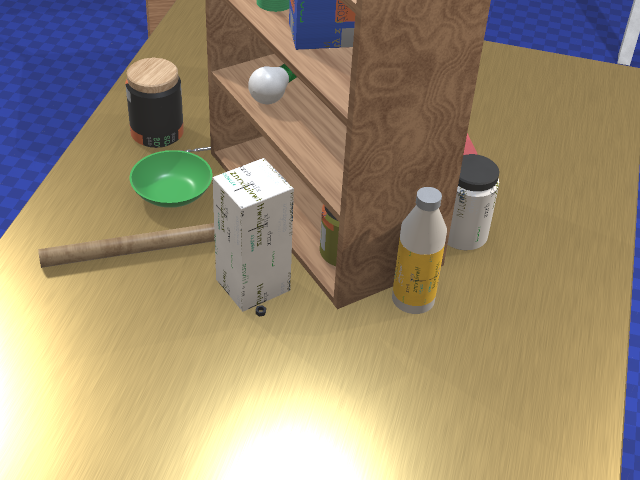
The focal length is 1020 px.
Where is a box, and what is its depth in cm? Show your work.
Pixel: (253, 233)
Edge pixels: (215, 236), (291, 233)
Size in pixels = sqrt((291 - 215)^2 + (236 - 233)^2) = 76 px
Actual size: about 9.7 cm
Depth = focal length * actual size / size in pixels = 1020 * 9.7 / 76 = 130.2 cm
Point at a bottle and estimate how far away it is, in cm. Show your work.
Pixel: (420, 254)
Edge pixels: (398, 247), (442, 253)
Size in pixels = sqrt((442 - 398)^2 + (253 - 247)^2) = 44 px
Actual size: about 5.5 cm
Depth = focal length * actual size / size in pixels = 1020 * 5.5 / 44 = 127.5 cm
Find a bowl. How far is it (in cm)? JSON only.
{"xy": [171, 178], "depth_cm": 150.0}
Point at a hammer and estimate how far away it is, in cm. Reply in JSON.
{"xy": [126, 245], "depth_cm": 136.8}
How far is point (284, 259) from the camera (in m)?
1.302
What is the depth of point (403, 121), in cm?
116.8
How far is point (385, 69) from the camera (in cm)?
109.9
